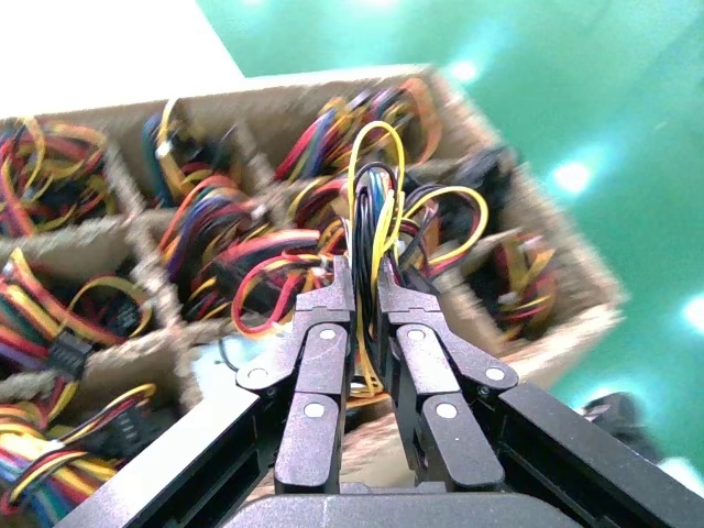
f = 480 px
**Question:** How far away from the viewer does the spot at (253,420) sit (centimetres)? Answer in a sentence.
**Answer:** It's roughly 9.3 cm from the lens.

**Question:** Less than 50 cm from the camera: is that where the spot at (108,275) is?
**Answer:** yep

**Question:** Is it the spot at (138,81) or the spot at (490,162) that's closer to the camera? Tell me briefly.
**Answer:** the spot at (490,162)

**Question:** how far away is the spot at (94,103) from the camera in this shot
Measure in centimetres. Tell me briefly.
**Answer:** 29.6 cm or so.

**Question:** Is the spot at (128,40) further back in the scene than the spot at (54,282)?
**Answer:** yep

